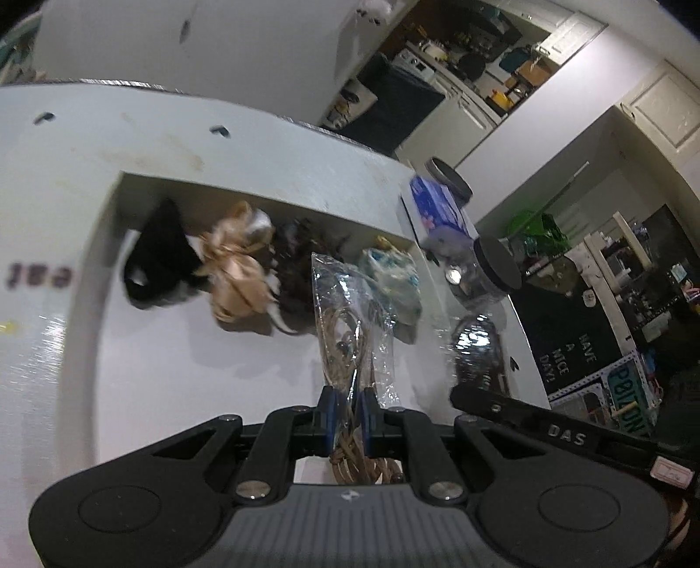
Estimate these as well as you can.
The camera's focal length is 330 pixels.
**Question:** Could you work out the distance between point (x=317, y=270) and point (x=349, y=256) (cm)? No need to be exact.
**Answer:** 16 centimetres

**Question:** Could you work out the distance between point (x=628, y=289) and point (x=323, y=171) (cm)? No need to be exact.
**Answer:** 143 centimetres

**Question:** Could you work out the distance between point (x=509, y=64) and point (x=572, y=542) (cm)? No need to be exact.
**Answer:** 308 centimetres

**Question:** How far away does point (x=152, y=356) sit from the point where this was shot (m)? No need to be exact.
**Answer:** 0.20 metres

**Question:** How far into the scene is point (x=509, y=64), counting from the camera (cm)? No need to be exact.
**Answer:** 183 centimetres

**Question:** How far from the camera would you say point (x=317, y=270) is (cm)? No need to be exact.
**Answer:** 19 centimetres

